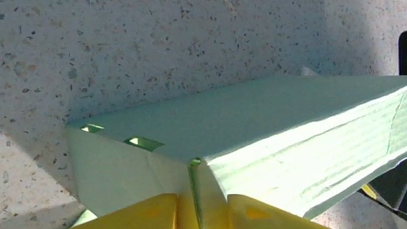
Q: Is the box at pixel column 265, row 124 less than 2 centimeters away from the gripper tips or not? Write 1 for yes and 0 for no.
A: 0
